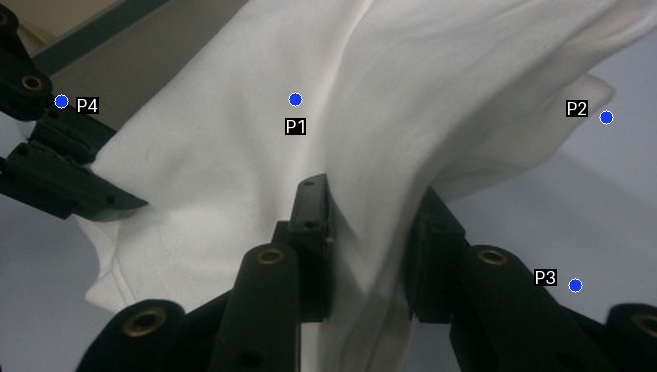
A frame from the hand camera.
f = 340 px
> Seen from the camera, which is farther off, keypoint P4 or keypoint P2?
Keypoint P2
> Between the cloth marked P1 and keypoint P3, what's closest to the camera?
The cloth marked P1
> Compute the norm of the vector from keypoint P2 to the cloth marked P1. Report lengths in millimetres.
228 mm
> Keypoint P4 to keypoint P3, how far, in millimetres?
250 mm
